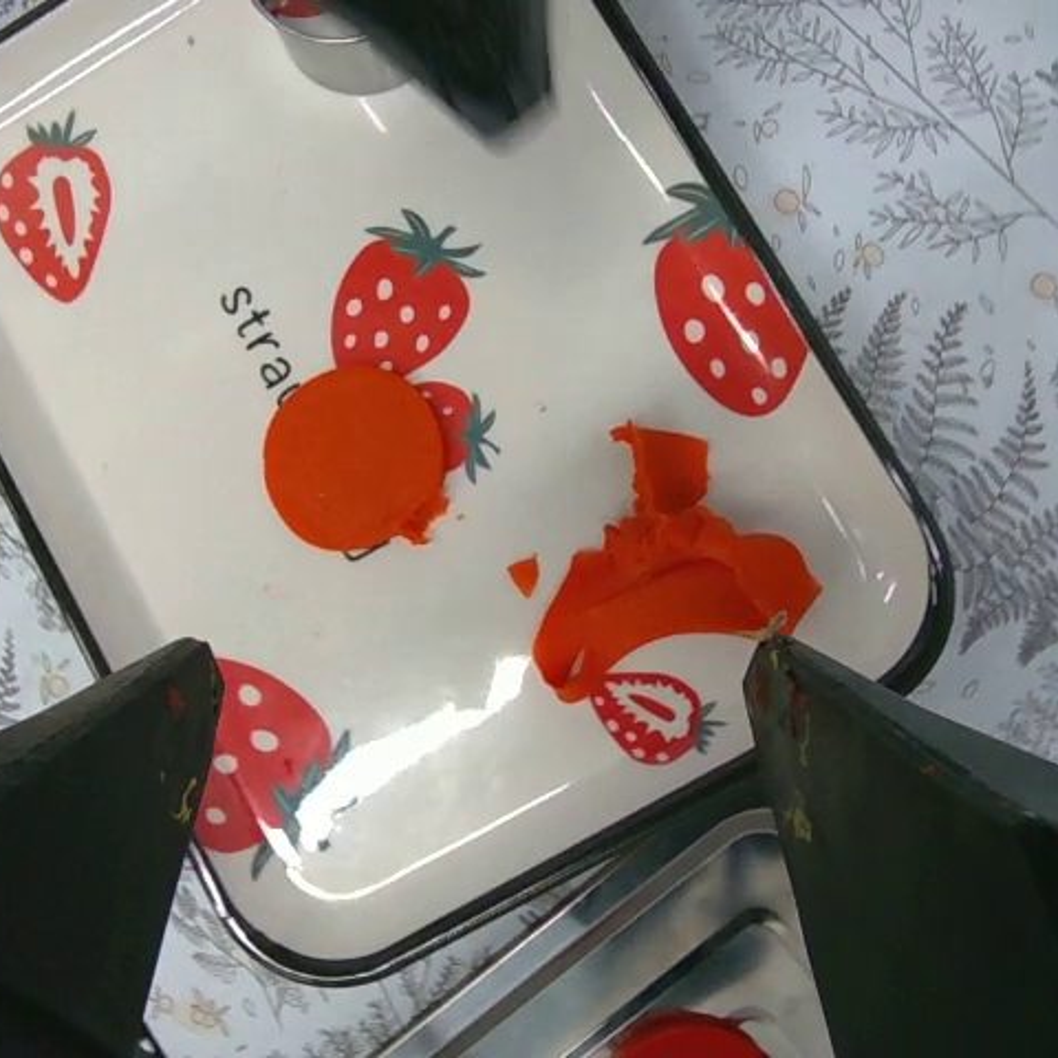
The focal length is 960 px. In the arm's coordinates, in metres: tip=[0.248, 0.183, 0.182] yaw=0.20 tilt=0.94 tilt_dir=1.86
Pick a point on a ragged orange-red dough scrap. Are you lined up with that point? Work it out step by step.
Ragged orange-red dough scrap: pixel (682, 574)
Where the gripper would land if it went straight down: (551, 626)
Offset right in the image ≈ 0.043 m
Offset up in the image ≈ 0.017 m
Image right, in the arm's axes = (cos(yaw), sin(yaw)) = (cos(0.20), sin(0.20)) = (0.980, 0.199)
Image up, in the arm's axes = (-sin(yaw), cos(yaw)) = (-0.199, 0.980)
Move = offset right × image right + offset up × image up = 0.043 × (0.980, 0.199) + 0.017 × (-0.199, 0.980) = (0.039, 0.025) m
Target = tip + move = (0.248, 0.183) + (0.039, 0.025) = (0.287, 0.208) m
Length of the move = √(0.039² + 0.025²) = 0.046 m
Lined up (within 0.02 m)? 0.046 ≥ 0.02, so no
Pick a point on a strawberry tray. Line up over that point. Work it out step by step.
Strawberry tray: pixel (177, 230)
Where the gripper would land if it went straight down: (551, 626)
Offset right in the image ≈ -0.134 m
Offset up in the image ≈ 0.143 m
Image right, in the arm's axes = (cos(yaw), sin(yaw)) = (cos(0.20), sin(0.20)) = (0.980, 0.199)
Image up, in the arm's axes = (-sin(yaw), cos(yaw)) = (-0.199, 0.980)
Move = offset right × image right + offset up × image up = -0.134 × (0.980, 0.199) + 0.143 × (-0.199, 0.980) = (-0.160, 0.113) m
Target = tip + move = (0.248, 0.183) + (-0.160, 0.113) = (0.088, 0.296) m
Length of the move = √((-0.160)² + 0.113²) = 0.196 m
Lined up to begin with (within 0.02 m)? 0.196 ≥ 0.02, so no
